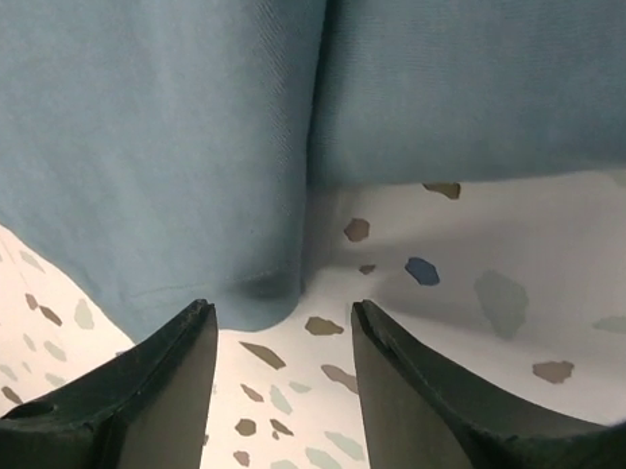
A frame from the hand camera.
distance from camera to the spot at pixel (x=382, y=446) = 0.103 metres
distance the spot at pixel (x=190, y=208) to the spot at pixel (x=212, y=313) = 0.042 metres
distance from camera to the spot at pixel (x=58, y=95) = 0.151 metres
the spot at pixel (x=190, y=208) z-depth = 0.163 metres
